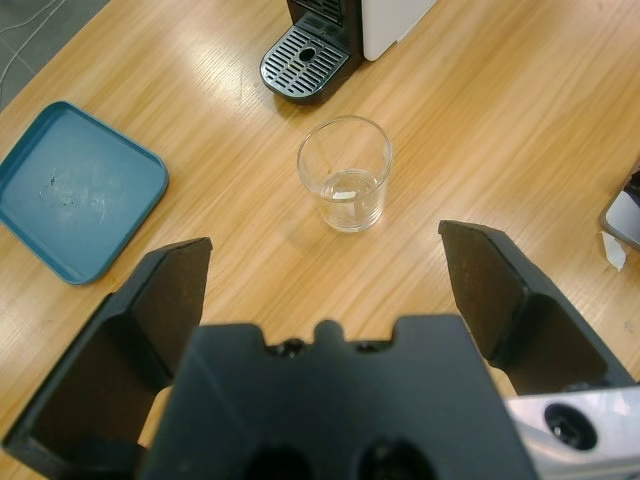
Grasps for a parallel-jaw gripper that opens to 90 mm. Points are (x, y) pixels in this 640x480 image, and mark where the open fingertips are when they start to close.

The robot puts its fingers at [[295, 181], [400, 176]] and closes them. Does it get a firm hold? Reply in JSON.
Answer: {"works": true}

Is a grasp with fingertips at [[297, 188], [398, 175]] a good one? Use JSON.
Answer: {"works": true}

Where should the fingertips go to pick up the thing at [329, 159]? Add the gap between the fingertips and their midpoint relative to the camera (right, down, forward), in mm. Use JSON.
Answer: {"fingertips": [[293, 176], [398, 155]], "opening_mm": 90, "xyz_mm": [16, -79, 251]}

